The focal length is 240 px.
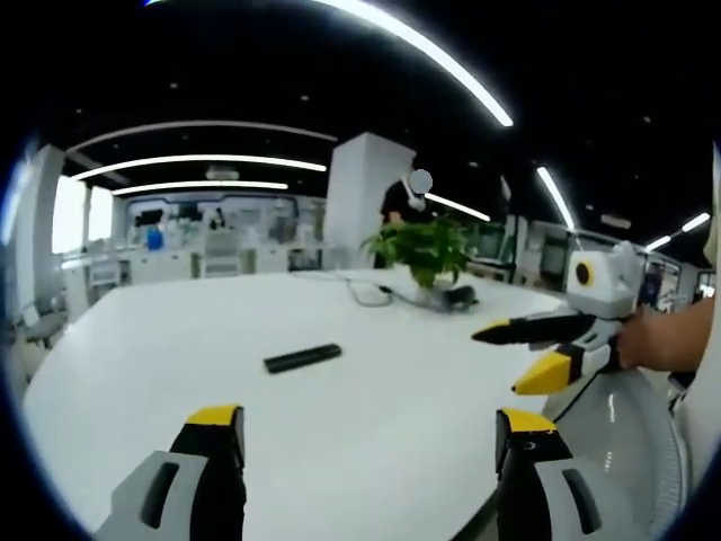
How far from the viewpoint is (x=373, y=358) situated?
0.45 m

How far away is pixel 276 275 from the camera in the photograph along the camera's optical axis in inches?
43.40

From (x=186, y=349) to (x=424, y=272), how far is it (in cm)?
70.3

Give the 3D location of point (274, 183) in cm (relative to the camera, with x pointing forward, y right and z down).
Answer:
(388.7, -185.0, -202.8)

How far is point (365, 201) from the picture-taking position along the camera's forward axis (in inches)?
122.05

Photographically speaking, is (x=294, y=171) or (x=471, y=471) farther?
(x=294, y=171)

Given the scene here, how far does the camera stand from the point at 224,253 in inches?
91.74

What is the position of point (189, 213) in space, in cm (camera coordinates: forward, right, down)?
(318.4, -328.1, -139.2)

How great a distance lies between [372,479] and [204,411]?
198 mm

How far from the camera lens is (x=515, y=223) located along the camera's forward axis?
176.7 centimetres

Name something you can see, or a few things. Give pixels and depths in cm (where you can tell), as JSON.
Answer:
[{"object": "remote control", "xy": [302, 358], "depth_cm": 39.9}, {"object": "potted plant", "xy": [426, 250], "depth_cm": 73.4}, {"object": "white table", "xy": [372, 440], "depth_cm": 25.1}, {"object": "looping cable", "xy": [366, 293]}]

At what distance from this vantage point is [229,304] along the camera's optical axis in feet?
2.09

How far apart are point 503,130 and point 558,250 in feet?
8.34

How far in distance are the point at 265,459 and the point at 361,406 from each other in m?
0.16

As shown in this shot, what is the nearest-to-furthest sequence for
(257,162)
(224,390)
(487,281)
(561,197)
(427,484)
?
1. (427,484)
2. (224,390)
3. (487,281)
4. (561,197)
5. (257,162)

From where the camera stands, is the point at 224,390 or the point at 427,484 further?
the point at 224,390

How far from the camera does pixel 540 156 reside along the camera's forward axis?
8.536 feet

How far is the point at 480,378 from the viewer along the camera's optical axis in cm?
39.7
